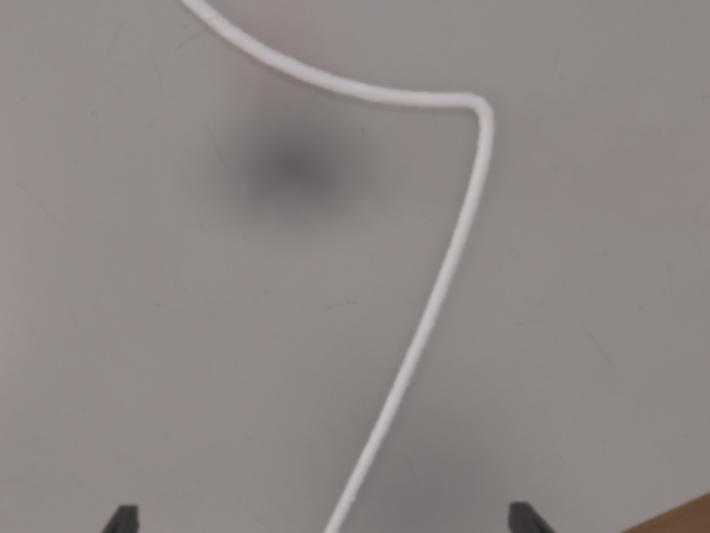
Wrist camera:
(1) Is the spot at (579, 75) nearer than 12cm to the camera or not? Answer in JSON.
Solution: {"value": false}
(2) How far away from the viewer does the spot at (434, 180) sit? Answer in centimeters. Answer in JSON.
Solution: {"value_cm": 28.1}
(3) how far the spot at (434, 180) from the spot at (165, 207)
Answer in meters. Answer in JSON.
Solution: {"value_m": 0.105}
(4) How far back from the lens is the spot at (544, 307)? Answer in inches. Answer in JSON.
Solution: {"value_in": 11.9}
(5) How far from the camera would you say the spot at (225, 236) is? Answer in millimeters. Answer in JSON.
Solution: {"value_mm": 278}
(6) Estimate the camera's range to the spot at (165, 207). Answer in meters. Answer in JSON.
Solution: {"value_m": 0.272}
